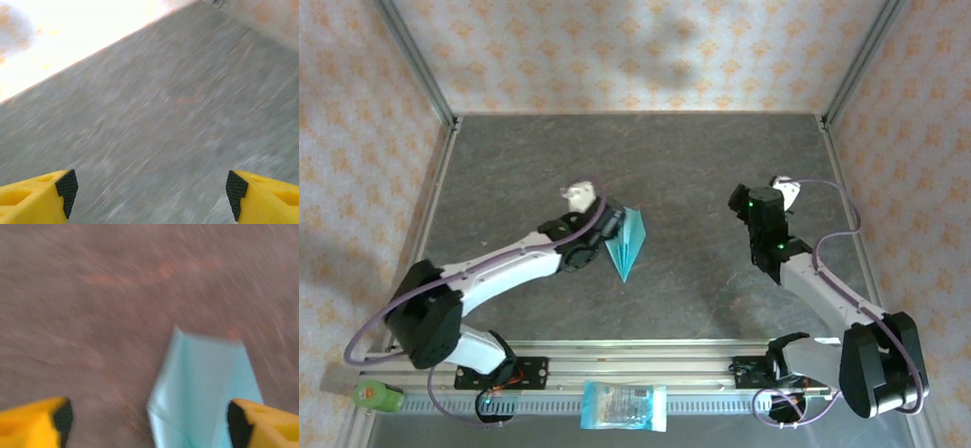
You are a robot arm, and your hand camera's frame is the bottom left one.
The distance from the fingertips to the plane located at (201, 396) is 14.7cm.
